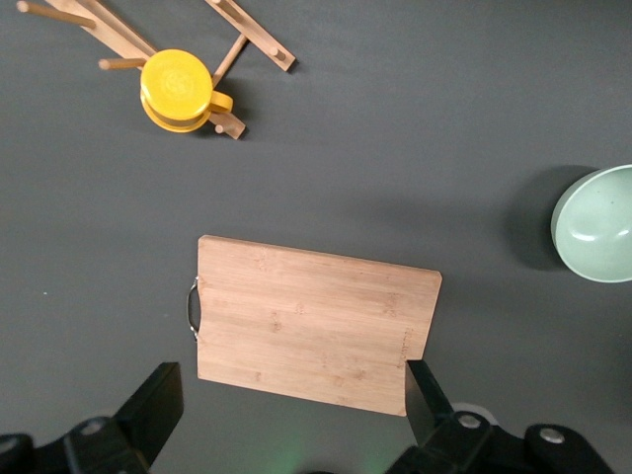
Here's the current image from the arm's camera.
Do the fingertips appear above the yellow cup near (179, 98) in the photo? Nope.
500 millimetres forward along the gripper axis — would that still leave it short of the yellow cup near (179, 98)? Nope.
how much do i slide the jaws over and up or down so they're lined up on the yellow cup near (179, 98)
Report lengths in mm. Just 127 millimetres left and 183 millimetres up.
